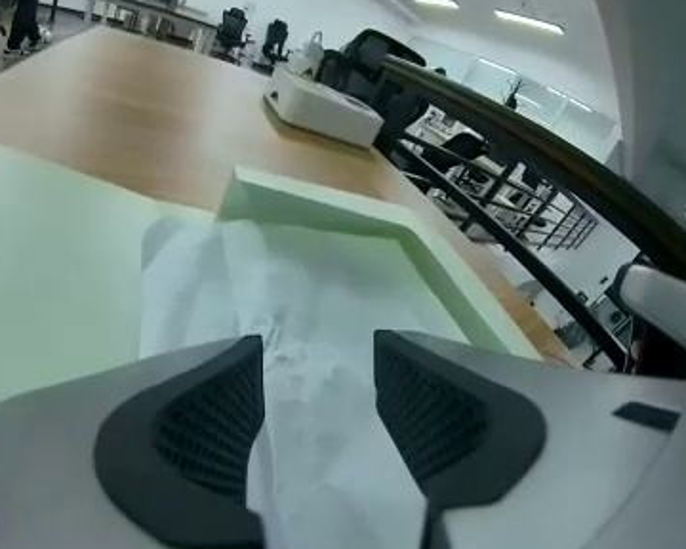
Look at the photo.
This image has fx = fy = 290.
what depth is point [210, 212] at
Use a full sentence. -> Point [210, 212] is at a depth of 238 mm.
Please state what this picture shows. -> The picture shows a gripper with two dark, textured fingers positioned over thin white material in an open, pale green box or folder on a wooden table.
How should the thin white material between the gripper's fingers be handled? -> It should be pinched gently at a raised fold and lifted slowly to avoid tearing it.
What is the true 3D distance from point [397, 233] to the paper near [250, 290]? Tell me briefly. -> Straight-line distance, point [397, 233] to the paper near [250, 290]: 161 mm.
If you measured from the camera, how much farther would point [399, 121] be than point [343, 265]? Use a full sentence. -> The difference in camera distance, point [399, 121] minus point [343, 265], is 530 mm.
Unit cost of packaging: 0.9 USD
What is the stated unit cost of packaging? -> The stated unit cost of packaging is 0.9 USD.
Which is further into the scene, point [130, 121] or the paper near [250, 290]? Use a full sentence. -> Of point [130, 121] and the paper near [250, 290], the camera is farther from point [130, 121].
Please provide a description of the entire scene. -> Two dark gripper fingers appear in the foreground, above crumpled white material that lies within a pale green, raised-edged container on a wooden table. A white box-shaped object rests farther along the table. The background is a bright indoor space with black chairs, dark railings and ceiling lights.
